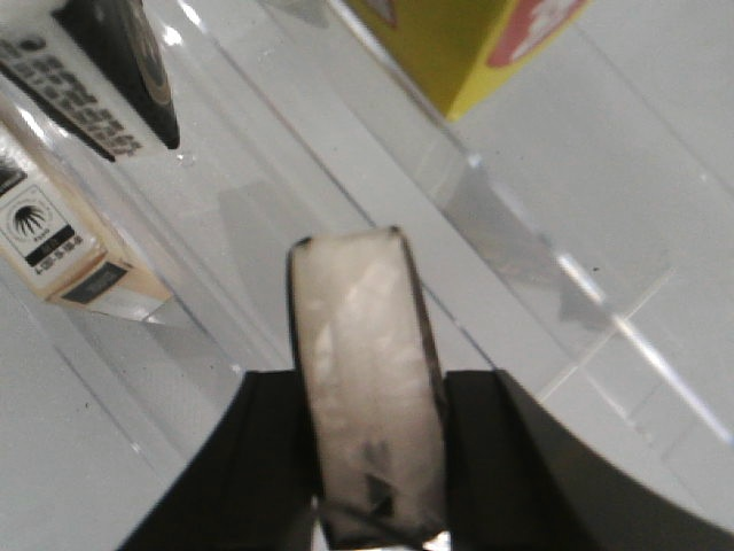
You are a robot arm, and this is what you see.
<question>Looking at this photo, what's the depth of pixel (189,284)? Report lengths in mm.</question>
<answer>Around 246 mm.</answer>
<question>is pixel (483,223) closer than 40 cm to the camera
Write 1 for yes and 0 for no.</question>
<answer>1</answer>
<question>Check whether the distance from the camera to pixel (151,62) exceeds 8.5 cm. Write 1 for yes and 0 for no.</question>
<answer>1</answer>
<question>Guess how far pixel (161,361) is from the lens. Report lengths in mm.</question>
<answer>241 mm or so.</answer>
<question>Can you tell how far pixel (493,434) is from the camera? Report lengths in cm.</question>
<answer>It's about 9.4 cm away.</answer>
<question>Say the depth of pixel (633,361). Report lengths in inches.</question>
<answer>Somewhere near 10.2 in.</answer>
